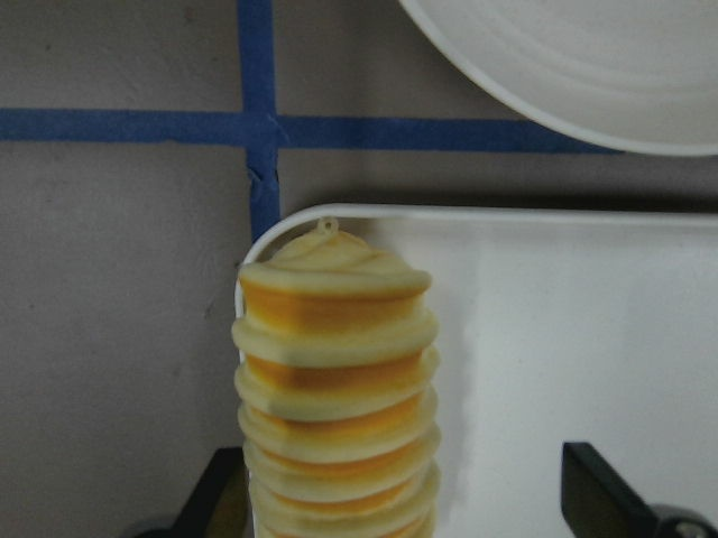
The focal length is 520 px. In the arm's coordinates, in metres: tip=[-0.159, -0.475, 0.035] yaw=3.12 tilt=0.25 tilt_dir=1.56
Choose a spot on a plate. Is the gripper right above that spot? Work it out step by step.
Plate: at (614, 73)
Spot straight below the gripper: (399, 454)
Error right in the picture: about 0.064 m
Error up in the picture: about 0.108 m
Picture right, in the arm's axes = (cos(yaw), sin(yaw)) = (cos(3.12), sin(3.12)) = (-1.000, 0.022)
Picture up, in the arm's axes = (-sin(yaw), cos(yaw)) = (-0.022, -1.000)
Move = error right * picture right + error up * picture up = 0.064 * (-1.000, 0.022) + 0.108 * (-0.022, -1.000) = (-0.066, -0.107) m
New position = tip + move = (-0.159, -0.475) + (-0.066, -0.107) = (-0.225, -0.582) m
Length of the move = sqrt((-0.066)^2 + (-0.107)^2) = 0.126 m
Lined up (within 0.02 m)? 0.126 >= 0.02, so no
